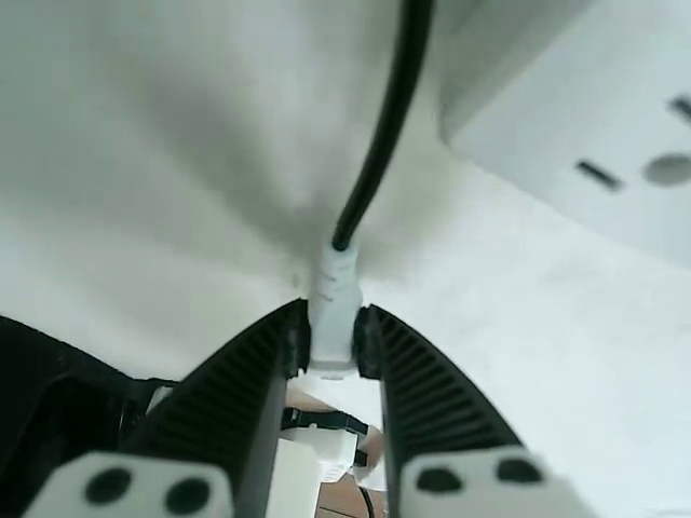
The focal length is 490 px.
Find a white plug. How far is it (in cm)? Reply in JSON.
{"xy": [332, 295], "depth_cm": 11.9}
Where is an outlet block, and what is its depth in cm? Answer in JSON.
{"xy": [583, 130], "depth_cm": 5.7}
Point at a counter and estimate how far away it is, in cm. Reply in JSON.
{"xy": [130, 130], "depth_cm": 9.6}
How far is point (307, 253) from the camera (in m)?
0.121
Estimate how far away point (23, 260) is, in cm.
14.8
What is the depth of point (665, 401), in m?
0.156
